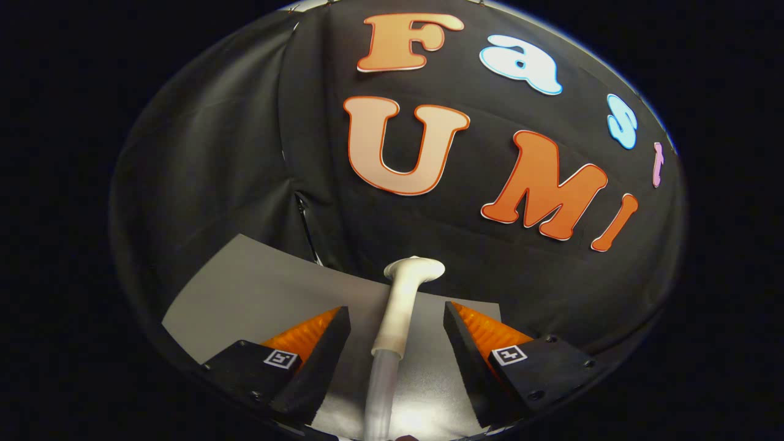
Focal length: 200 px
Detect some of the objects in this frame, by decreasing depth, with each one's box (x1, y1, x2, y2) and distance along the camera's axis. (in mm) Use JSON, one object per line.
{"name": "orange letter", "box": [481, 130, 608, 241], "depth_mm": 483}
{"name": "orange letter", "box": [344, 96, 470, 195], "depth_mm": 470}

